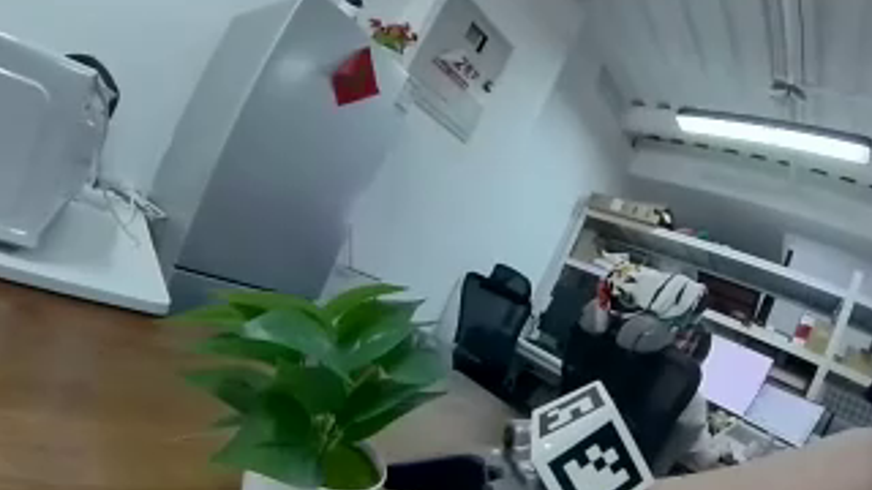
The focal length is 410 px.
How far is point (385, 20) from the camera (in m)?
1.583
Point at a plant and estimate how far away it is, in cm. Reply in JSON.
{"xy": [309, 390], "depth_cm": 23.0}
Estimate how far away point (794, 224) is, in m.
2.635
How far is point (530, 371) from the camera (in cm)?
265.1
